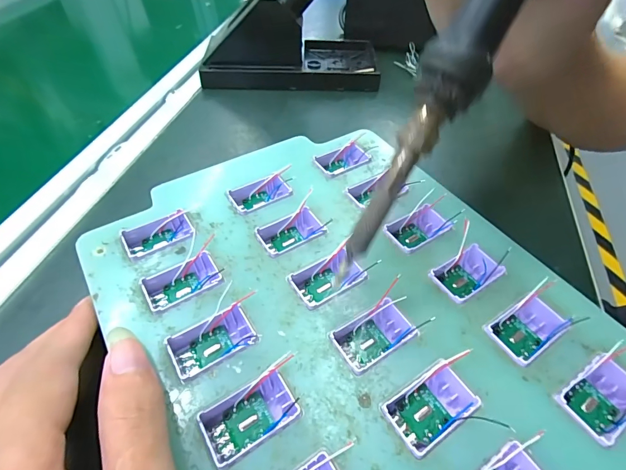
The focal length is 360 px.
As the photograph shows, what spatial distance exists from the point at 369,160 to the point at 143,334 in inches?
5.92

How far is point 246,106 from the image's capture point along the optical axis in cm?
31.5

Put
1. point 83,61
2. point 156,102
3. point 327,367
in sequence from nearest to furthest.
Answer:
point 327,367 < point 156,102 < point 83,61

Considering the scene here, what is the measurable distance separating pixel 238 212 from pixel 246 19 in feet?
0.65

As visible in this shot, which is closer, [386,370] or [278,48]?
[386,370]

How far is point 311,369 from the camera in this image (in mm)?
136

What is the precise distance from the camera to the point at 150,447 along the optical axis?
0.336 ft

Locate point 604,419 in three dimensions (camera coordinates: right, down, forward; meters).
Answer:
(0.107, 0.068, 0.134)

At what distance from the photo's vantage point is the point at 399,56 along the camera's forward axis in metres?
0.37

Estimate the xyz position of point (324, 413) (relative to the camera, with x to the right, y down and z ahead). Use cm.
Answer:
(0.4, 6.2, 12.6)

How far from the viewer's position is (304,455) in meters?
0.12

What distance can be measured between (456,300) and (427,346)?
26 millimetres

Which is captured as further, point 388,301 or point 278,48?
point 278,48

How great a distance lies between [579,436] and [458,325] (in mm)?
51

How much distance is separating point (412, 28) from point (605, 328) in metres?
0.33

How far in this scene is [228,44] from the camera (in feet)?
1.02

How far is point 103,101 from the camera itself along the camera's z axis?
1.23 metres

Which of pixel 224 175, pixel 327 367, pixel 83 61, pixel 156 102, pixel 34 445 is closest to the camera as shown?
pixel 34 445

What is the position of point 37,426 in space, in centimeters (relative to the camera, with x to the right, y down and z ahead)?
(-7.7, 5.4, 10.2)

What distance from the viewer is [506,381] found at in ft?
0.44

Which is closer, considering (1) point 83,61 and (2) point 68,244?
(2) point 68,244

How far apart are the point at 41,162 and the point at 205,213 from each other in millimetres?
1414

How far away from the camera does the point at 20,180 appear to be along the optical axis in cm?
125.2
